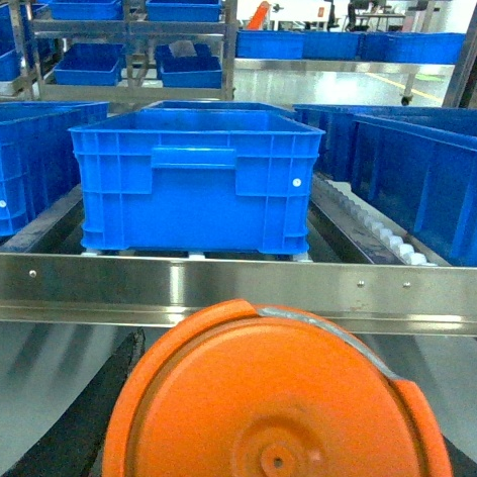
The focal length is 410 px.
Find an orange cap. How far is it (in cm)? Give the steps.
Pixel: (251, 394)
Opposite edges: (121, 392), (420, 392)
Size in the image = 420 − 121 = 299 px
True size ≈ 5.0 cm
Depth = focal length × true size ÷ size in the image = 410 × 5.0 ÷ 299 = 6.9 cm
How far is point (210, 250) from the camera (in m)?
0.572
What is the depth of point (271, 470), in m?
0.063
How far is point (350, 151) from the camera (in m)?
0.906
